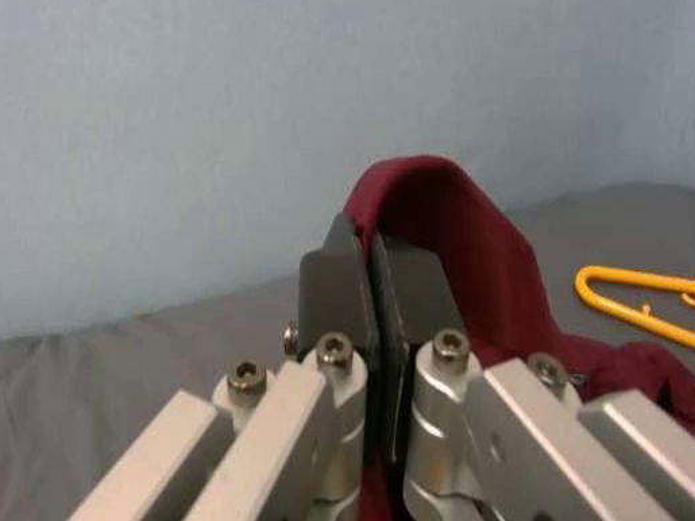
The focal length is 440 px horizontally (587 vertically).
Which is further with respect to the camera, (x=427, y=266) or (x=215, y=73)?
(x=215, y=73)

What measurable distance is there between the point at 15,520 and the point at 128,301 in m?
0.26

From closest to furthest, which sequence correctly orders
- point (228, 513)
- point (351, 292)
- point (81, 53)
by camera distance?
point (228, 513) < point (351, 292) < point (81, 53)

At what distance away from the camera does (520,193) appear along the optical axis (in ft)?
2.19

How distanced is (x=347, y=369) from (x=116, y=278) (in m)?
0.57

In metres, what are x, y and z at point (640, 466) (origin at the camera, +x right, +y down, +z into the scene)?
(0.047, 0.025, 0.073)

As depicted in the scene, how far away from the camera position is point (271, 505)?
64 millimetres

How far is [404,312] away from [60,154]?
0.53m

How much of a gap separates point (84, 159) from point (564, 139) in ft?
2.11

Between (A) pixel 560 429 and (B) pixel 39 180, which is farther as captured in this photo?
(B) pixel 39 180

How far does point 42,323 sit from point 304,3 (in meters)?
0.48

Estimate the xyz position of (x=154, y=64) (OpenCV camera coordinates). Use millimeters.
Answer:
(-218, -166, 476)

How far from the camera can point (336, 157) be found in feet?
1.89

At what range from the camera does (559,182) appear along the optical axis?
676 millimetres

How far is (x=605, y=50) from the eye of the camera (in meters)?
0.60

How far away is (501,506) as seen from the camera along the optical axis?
0.08 m

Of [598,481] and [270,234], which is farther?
[270,234]

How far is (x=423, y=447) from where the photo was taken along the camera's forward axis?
9.9 centimetres

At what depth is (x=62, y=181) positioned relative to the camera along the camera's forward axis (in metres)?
0.50

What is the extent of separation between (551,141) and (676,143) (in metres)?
0.21

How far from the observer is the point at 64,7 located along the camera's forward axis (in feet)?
1.42

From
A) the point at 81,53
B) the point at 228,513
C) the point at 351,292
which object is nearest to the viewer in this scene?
the point at 228,513

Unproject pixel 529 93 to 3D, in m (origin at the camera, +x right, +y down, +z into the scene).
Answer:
(0.244, -0.168, 0.600)
